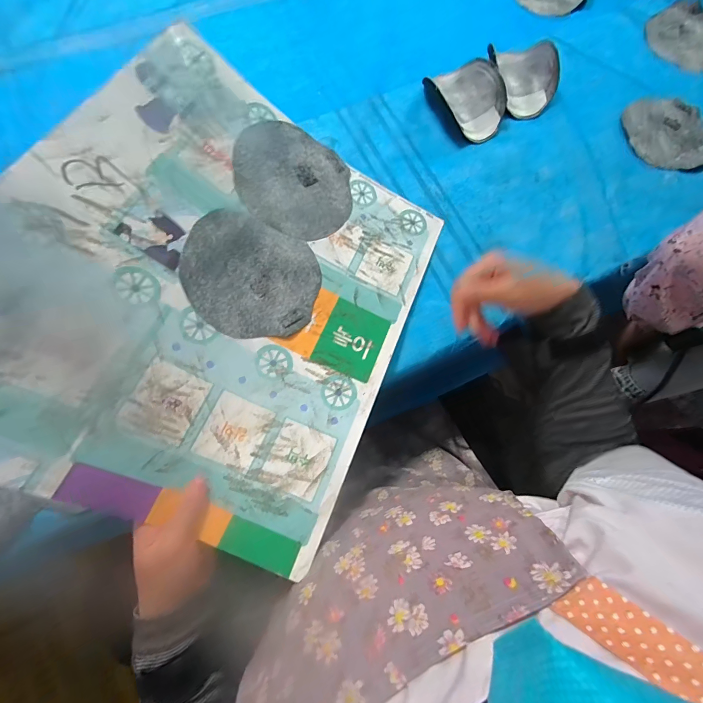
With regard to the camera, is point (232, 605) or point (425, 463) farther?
point (425, 463)

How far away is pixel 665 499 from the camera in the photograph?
240 mm

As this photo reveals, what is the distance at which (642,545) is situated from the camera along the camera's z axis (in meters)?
0.205

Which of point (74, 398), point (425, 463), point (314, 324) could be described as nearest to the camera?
point (74, 398)

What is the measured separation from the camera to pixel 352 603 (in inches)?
10.54

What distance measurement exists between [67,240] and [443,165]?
0.474 m

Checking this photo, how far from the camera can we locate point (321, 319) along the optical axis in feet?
1.411

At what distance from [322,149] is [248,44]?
300 millimetres

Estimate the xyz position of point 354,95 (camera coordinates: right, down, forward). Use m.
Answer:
(0.006, -0.409, 0.568)

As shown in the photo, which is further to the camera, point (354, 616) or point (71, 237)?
point (71, 237)

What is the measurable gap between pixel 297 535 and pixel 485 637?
7.82 inches

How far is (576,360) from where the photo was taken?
370 millimetres

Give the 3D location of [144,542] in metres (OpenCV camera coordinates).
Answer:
(-0.180, 0.166, 0.326)

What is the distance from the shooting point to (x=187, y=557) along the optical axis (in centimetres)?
33.5

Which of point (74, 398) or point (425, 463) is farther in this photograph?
point (425, 463)

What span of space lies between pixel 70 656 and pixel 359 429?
1087mm

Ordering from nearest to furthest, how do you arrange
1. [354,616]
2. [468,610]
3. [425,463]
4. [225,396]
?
1. [468,610]
2. [354,616]
3. [225,396]
4. [425,463]

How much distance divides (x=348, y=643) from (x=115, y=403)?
0.268 m

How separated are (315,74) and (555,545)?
2.299ft

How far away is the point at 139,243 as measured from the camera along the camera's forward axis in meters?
0.355

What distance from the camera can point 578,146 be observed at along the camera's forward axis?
52.8 centimetres

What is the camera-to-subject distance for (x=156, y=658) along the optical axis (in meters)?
0.317

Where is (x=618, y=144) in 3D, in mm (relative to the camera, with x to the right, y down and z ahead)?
(418, -325, 540)
